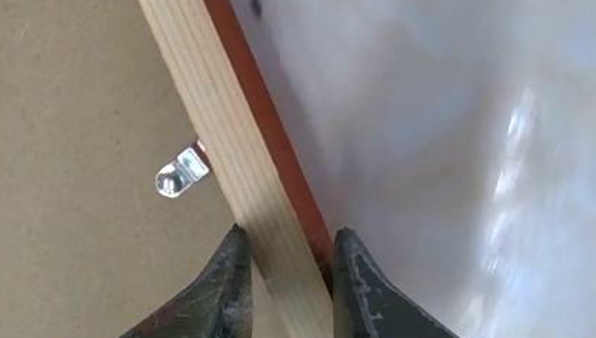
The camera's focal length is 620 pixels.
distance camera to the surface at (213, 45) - 5.2 inches.
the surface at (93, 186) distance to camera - 6.7 inches.
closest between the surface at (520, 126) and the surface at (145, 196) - The surface at (520, 126).
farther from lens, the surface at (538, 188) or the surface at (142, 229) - The surface at (142, 229).
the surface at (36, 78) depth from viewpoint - 6.5 inches.
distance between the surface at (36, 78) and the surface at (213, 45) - 2.4 inches.
